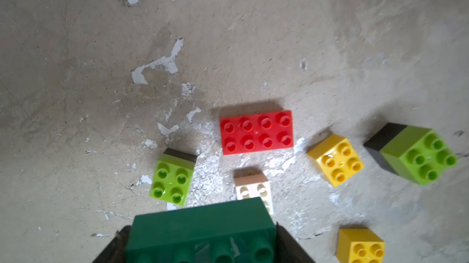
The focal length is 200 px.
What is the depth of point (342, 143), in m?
0.173
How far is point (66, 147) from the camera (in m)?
0.203
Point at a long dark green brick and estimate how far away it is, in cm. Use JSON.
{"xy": [201, 257], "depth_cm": 7.9}
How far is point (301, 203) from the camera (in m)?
0.202
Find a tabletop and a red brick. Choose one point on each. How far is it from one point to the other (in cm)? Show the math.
Tabletop: pixel (50, 77), depth ≈ 19.3 cm
Red brick: pixel (256, 132), depth ≈ 17.4 cm
Difference across the image ≈ 20.6 cm
Depth difference = 19.3 − 17.4 = 1.9 cm
Total distance = √(difference across the image² + depth difference²) = √(20.6² + 1.9²) = 20.7 cm
